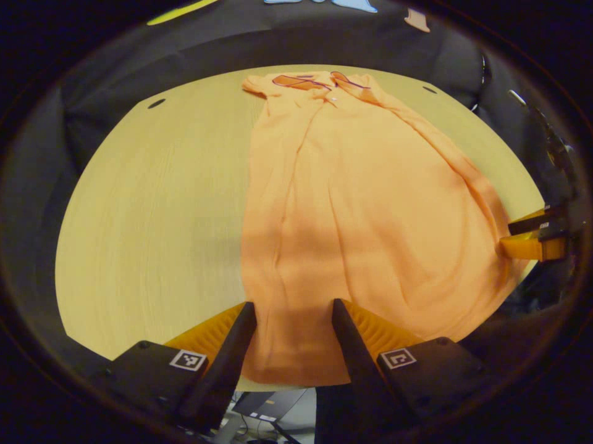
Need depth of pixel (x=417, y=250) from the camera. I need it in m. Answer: Approximately 0.164 m.
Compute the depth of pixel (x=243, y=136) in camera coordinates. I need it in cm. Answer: Approximately 24.0 cm.
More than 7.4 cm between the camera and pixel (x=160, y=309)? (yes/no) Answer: Yes.
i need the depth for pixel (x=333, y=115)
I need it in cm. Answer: Approximately 26.0 cm.
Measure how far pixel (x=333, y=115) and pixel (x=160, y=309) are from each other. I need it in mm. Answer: Approximately 362 mm.
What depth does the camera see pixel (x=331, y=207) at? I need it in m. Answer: Approximately 0.183 m.
